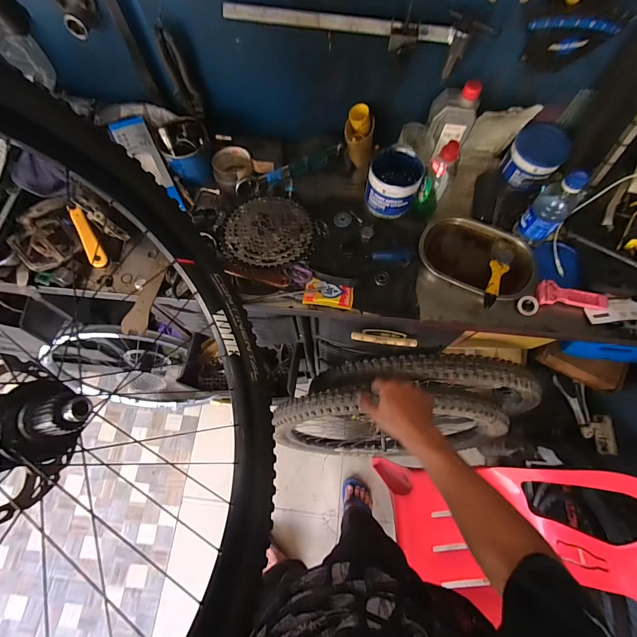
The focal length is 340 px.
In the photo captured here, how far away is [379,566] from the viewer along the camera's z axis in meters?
0.53

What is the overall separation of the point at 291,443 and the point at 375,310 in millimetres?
659

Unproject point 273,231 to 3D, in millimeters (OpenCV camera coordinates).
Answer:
(-87, -168, 657)

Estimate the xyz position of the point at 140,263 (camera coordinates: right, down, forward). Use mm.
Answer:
(-360, -112, 690)

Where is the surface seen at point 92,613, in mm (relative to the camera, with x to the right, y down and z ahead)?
(-780, 1017, 1177)

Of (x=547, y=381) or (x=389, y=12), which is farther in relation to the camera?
(x=547, y=381)

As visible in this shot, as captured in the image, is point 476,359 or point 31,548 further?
point 31,548

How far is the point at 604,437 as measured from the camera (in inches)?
42.04

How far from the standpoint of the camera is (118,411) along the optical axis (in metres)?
1.45

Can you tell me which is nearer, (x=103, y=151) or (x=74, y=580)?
(x=103, y=151)

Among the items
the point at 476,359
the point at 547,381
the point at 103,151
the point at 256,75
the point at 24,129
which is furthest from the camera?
the point at 547,381

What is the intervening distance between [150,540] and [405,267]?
1.34 metres

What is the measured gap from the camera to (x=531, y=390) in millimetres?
847

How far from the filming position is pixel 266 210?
2.226 feet

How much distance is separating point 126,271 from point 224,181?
273mm

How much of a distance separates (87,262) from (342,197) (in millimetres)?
528

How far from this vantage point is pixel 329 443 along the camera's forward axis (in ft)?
4.09

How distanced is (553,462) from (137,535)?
1.50 m

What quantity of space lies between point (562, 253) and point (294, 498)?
1186 mm

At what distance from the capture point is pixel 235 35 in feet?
1.94

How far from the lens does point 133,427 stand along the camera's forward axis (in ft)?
4.53

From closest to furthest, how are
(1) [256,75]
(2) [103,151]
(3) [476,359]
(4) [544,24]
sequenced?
(2) [103,151] < (4) [544,24] < (1) [256,75] < (3) [476,359]

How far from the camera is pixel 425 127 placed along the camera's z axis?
0.68 metres
